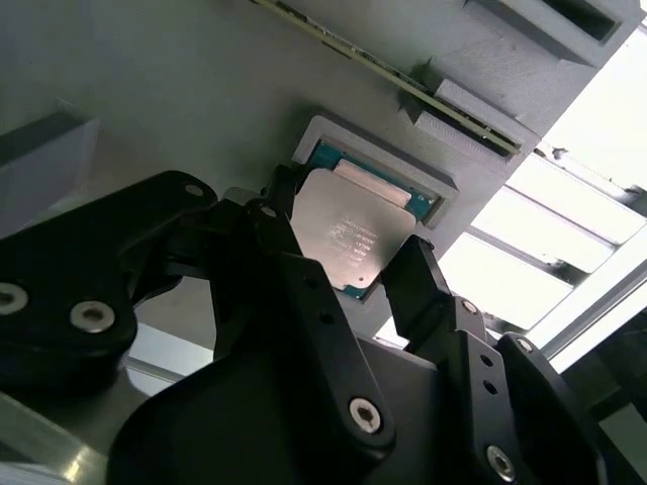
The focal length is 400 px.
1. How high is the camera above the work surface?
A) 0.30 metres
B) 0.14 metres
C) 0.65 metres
B
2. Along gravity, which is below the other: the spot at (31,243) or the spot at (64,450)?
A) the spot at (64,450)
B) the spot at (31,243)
B
